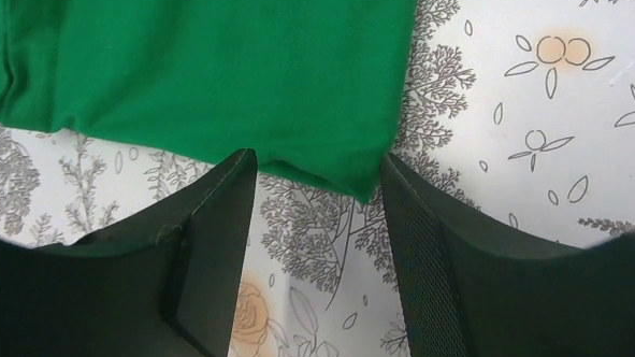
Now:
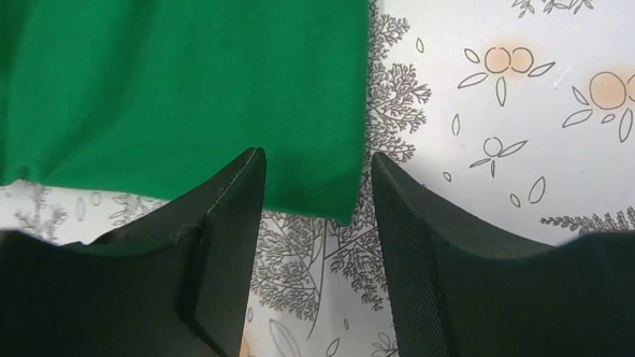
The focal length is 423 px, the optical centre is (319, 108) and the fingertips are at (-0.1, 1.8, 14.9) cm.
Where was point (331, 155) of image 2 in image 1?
[364, 132]
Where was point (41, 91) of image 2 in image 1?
[88, 46]
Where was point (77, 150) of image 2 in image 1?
[119, 105]
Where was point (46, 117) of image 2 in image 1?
[92, 71]
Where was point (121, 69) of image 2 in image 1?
[165, 29]
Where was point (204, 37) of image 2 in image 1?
[248, 2]
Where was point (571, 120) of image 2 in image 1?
[624, 120]
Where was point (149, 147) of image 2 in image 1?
[187, 109]
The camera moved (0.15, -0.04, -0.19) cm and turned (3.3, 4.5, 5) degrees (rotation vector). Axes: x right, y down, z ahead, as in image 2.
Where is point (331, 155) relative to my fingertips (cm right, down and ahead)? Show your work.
In image 1: (364, 132)
Lens distortion: small
Corrected for the turn = (364, 132) rotated by (-3.3, -4.5, -5) degrees = (334, 154)
Disparity in x = 334 - 331 = 3 px, too small to triangulate
Estimated depth ≈ 16.7 cm
Right of the camera = (x - centre x) · depth / focal length = (331 - 319) · 16.7 / 423 = 0.5 cm
Down from the camera = (y - centre y) · depth / focal length = (155 - 108) · 16.7 / 423 = 1.9 cm
Offset = (right, down, depth) - fingertips = (0.5, 1.9, 16.7) - (-0.1, 1.8, 14.9) = (0.6, 0.1, 1.8) cm
Between the fingers? maybe
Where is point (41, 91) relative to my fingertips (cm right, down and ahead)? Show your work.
In image 1: (88, 46)
Lens distortion: small
Corrected for the turn = (88, 46) rotated by (-3.3, -4.5, -5) degrees = (41, 91)
Disparity in x = 41 - 41 = 0 px, too small to triangulate
Estimated depth ≈ 19.7 cm
Right of the camera ≈ -13.1 cm
Down from the camera ≈ -0.8 cm
Offset = (right, down, depth) - fingertips = (-13.1, -0.8, 19.7) - (-0.1, 1.8, 14.9) = (-13.0, -2.6, 4.8) cm
Between the fingers? no
